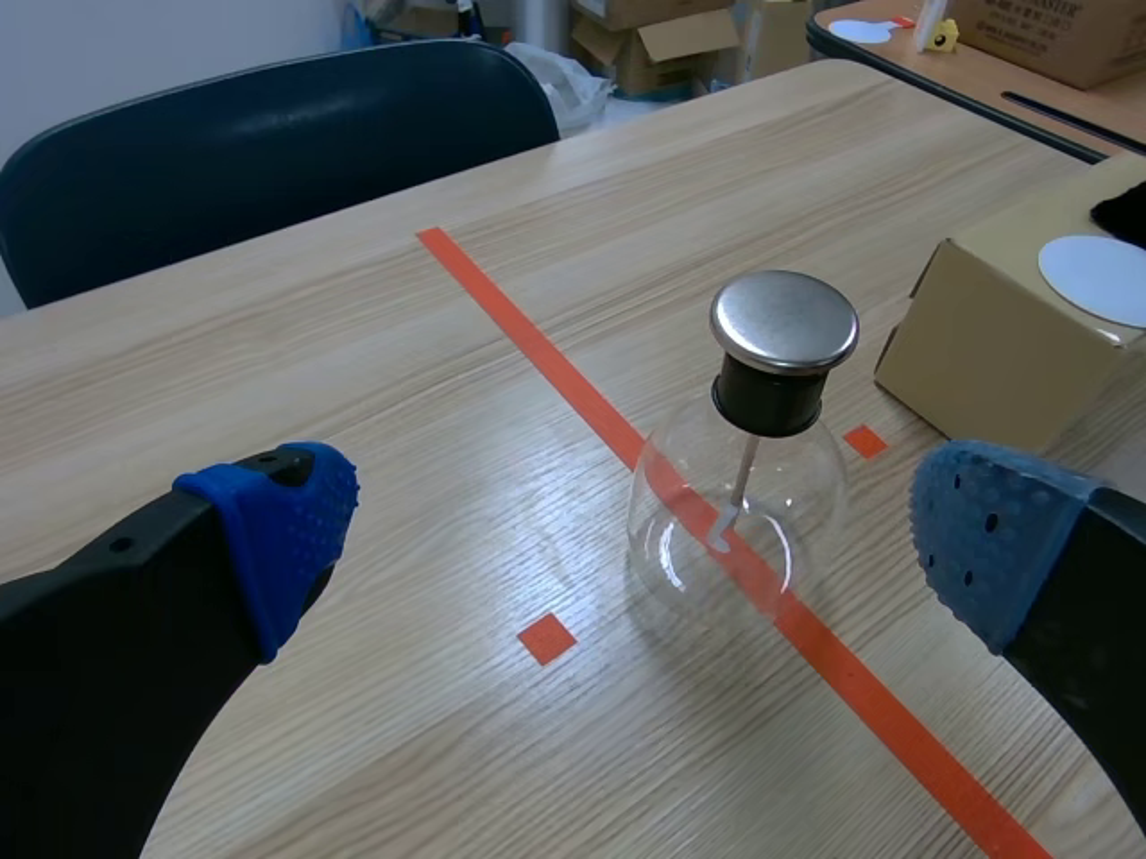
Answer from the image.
nearer to lens (the metal cap seen at column 781, row 323 / the box seen at column 1084, row 43): The metal cap.
the metal cap seen at column 781, row 323 distance from the box seen at column 1084, row 43: 72 centimeters.
the metal cap seen at column 781, row 323 grasp width: 5 centimeters.
